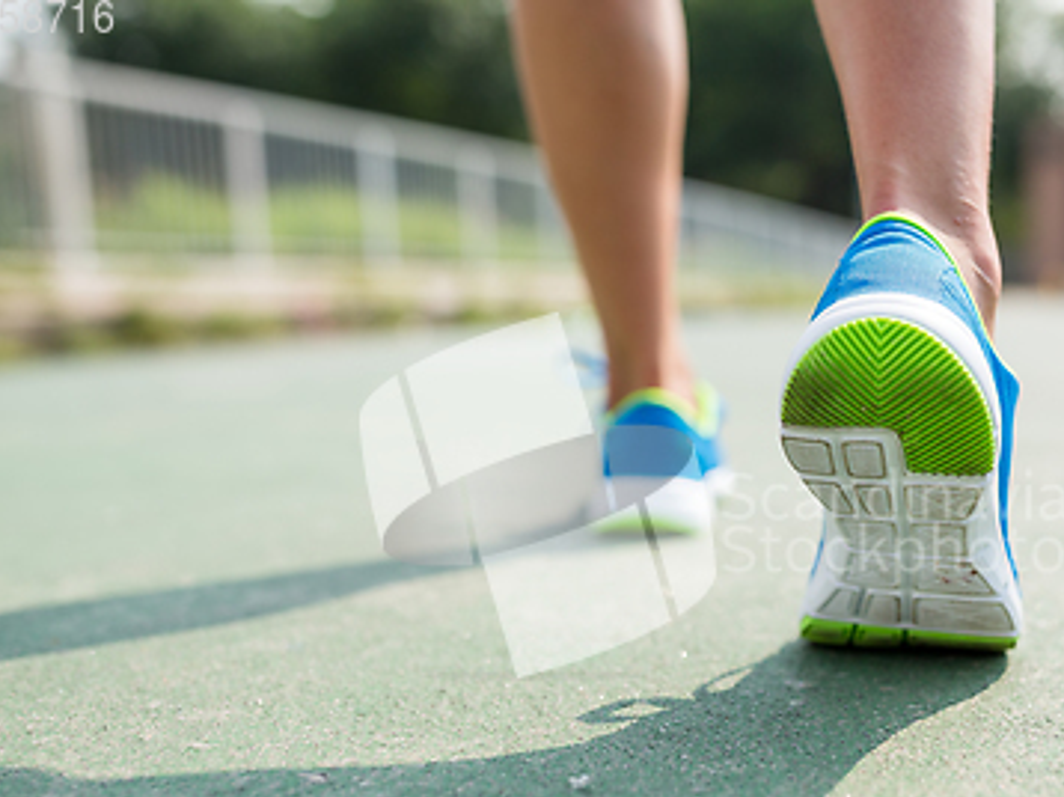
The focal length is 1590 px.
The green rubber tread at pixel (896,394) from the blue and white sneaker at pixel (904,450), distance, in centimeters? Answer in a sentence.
The actual distance between the green rubber tread at pixel (896,394) and the blue and white sneaker at pixel (904,450) is close to 3.0 cm.
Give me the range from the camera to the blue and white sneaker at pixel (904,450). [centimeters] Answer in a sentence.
From the viewpoint of this photo, the blue and white sneaker at pixel (904,450) is 68.6 cm away.
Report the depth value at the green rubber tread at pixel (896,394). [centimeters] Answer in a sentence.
The green rubber tread at pixel (896,394) appears at a camera distance of 66.8 cm.
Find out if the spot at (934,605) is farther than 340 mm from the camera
Yes
